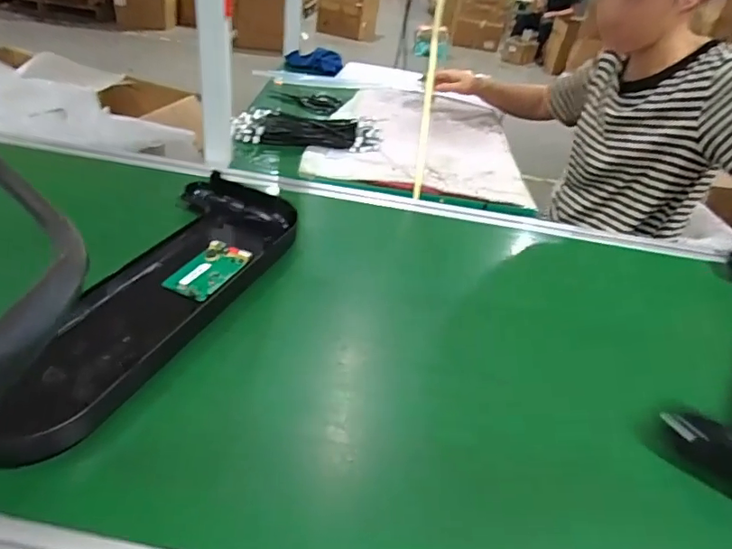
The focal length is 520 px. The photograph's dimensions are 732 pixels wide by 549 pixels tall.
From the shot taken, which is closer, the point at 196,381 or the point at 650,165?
the point at 196,381

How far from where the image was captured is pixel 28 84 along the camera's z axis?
51.45 inches

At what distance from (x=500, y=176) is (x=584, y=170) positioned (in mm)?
273

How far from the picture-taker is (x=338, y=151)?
39.93 inches

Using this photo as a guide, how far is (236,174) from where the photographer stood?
801mm

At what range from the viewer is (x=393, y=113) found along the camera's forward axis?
1.19 m

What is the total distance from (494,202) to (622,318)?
285 millimetres

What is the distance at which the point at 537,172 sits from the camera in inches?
55.71

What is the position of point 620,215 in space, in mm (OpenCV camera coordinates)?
(516, -120, 1086)

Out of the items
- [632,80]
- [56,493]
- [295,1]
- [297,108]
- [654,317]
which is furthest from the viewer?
[295,1]

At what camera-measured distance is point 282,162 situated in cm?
95.2

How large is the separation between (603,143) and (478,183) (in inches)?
13.25

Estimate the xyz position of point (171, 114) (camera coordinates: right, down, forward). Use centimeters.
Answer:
(-91.2, -75.0, 238.0)

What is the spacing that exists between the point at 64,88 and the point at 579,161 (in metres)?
1.36

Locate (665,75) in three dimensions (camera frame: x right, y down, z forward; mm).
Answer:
(560, -373, 1005)

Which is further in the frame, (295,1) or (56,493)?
(295,1)

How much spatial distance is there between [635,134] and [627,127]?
0.03 m

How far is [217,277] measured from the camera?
650mm

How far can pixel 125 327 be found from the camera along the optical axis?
566mm

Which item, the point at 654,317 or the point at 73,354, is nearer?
the point at 73,354

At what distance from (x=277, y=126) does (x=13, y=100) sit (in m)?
0.80

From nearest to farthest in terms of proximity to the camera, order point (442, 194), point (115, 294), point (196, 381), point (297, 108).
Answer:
point (196, 381)
point (115, 294)
point (442, 194)
point (297, 108)

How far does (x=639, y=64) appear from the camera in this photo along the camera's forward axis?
1051 millimetres
